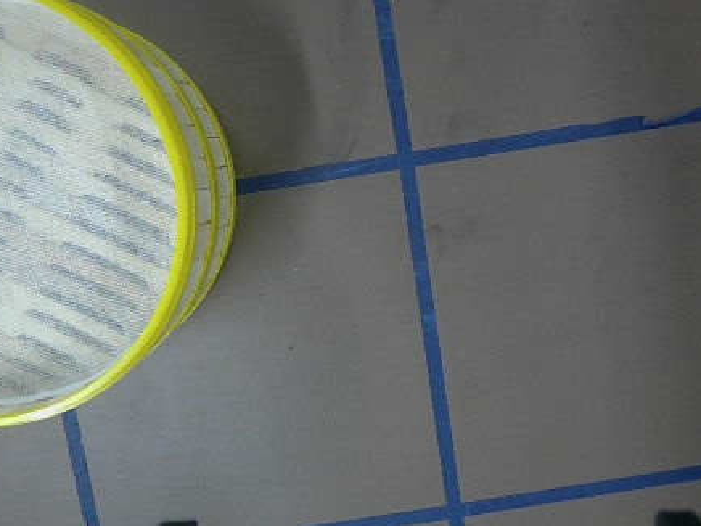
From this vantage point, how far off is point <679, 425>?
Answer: It's 19.4 in away.
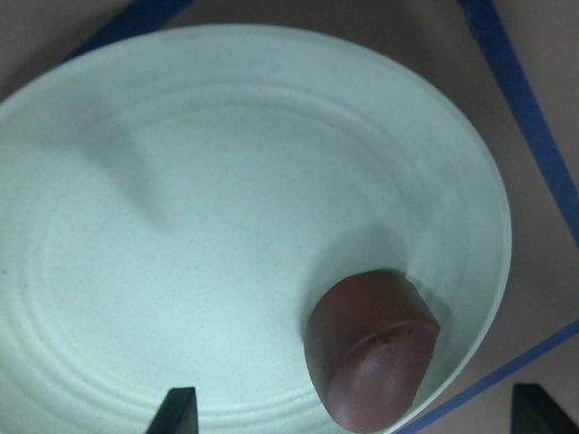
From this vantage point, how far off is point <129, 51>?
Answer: It's 5.2 in away.
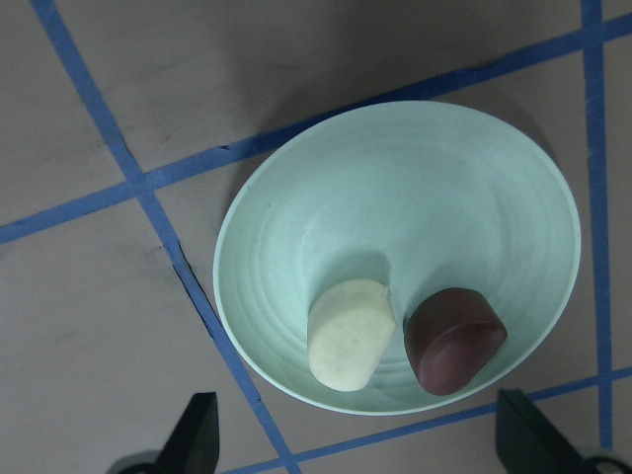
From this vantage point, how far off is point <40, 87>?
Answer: It's 8.6 in away.
